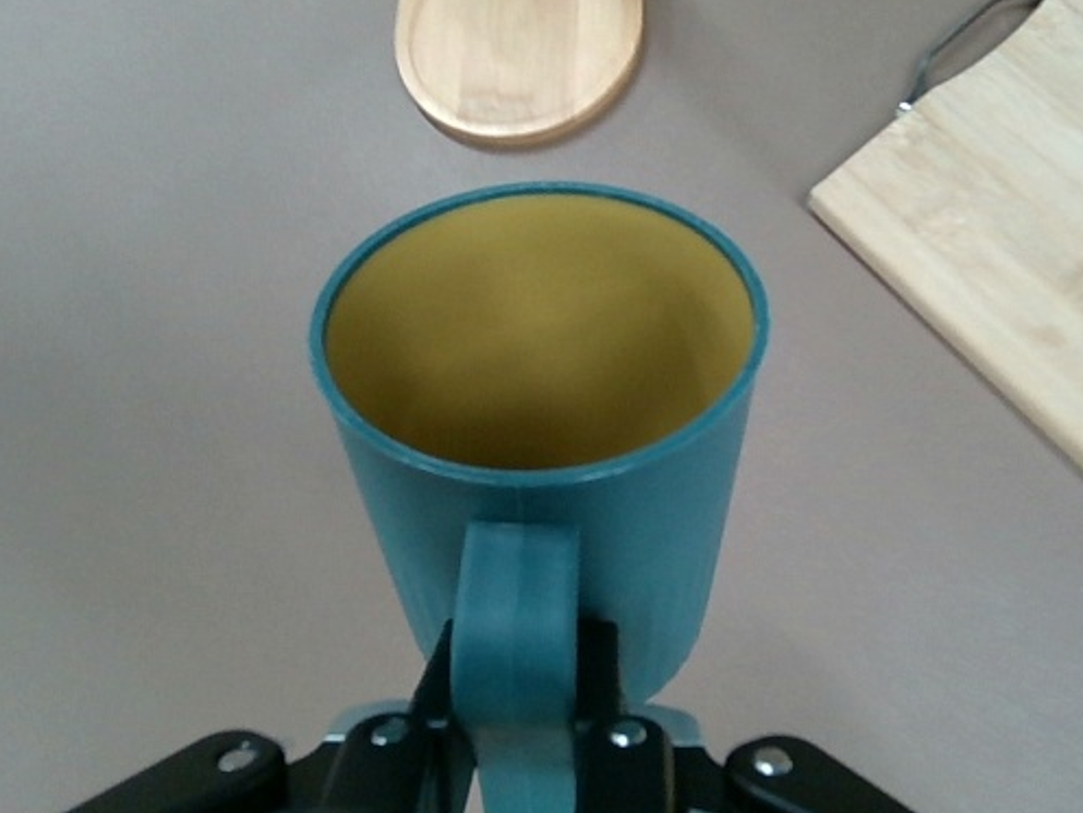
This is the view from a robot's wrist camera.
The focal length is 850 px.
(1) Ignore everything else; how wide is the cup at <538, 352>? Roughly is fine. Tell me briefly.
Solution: 7 centimeters or so.
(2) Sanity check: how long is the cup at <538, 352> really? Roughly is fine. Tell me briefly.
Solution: Roughly 10 centimeters at its longest.
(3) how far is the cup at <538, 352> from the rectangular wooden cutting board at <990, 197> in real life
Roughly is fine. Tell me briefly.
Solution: ~29 centimeters
